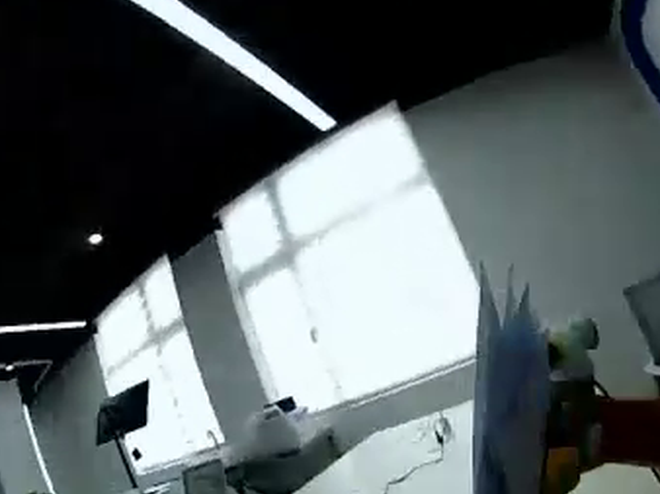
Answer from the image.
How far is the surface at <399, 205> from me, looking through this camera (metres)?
2.678

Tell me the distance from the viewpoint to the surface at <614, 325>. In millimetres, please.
1890

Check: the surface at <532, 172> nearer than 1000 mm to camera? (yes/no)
No.

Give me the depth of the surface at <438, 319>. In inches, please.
96.4

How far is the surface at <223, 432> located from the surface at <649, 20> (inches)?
164.1

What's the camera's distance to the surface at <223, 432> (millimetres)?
3136

